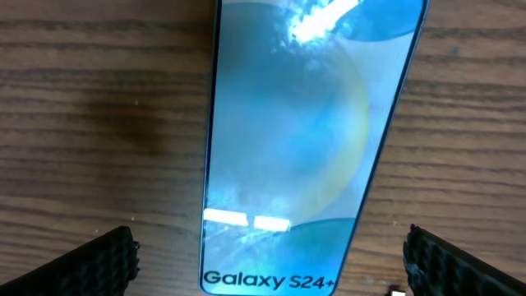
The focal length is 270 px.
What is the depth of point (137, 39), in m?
0.101
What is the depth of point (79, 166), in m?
0.118
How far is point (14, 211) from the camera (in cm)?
12.4
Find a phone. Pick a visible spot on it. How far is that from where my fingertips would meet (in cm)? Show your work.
Where the fingertips would meet: at (260, 243), depth ≈ 9.5 cm
Phone: at (313, 54), depth ≈ 9.8 cm
Forward = object depth − fingertip depth = 9.8 − 9.5 = 0.3 cm
Right of the fingertips ≈ 1.9 cm
Down from the fingertips ≈ -6.8 cm
Distance = √(forward² + right² + down²) = √(0.3² + 1.9² + (-6.8)²) = 7.1 cm
